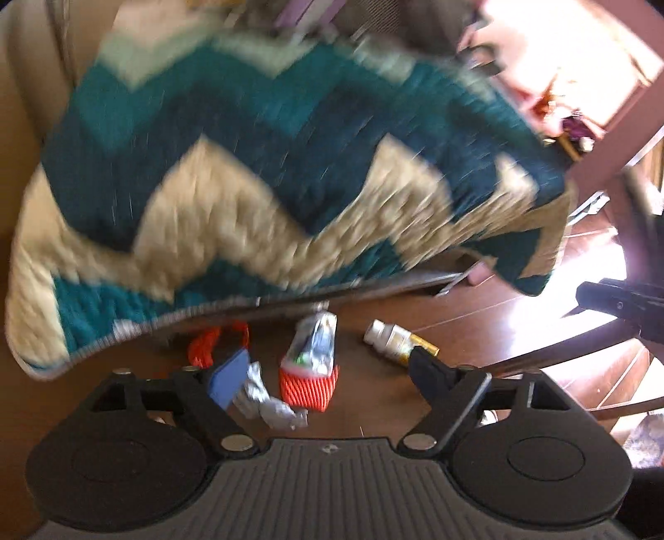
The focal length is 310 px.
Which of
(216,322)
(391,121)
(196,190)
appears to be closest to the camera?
(196,190)

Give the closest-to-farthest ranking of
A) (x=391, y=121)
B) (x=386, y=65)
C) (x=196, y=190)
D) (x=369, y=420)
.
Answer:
1. (x=196, y=190)
2. (x=391, y=121)
3. (x=386, y=65)
4. (x=369, y=420)

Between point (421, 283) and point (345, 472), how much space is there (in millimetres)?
511

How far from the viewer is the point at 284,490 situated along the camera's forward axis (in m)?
0.043

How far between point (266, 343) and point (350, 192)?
1.245 feet

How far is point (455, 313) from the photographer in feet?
2.067

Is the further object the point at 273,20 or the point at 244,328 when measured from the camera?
the point at 244,328

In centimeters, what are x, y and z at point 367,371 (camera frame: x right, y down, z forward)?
(7.1, 17.3, 54.4)

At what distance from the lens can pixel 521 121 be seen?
1.128ft

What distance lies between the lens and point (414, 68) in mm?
326

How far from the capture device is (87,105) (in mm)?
202

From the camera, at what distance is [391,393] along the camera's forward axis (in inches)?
21.05

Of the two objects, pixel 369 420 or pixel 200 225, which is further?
pixel 369 420

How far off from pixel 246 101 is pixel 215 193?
10.8cm

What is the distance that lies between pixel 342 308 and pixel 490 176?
14.95 inches

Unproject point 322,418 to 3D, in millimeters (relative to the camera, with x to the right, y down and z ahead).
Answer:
(-11, 242, 495)

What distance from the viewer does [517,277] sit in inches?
19.05

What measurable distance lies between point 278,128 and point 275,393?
1.383 feet

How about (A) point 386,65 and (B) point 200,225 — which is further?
(A) point 386,65

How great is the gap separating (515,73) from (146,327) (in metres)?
1.077

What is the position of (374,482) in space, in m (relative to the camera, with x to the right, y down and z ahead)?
(0.008, 0.036, 0.045)

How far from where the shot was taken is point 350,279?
1.136 ft

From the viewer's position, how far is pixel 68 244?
159 mm
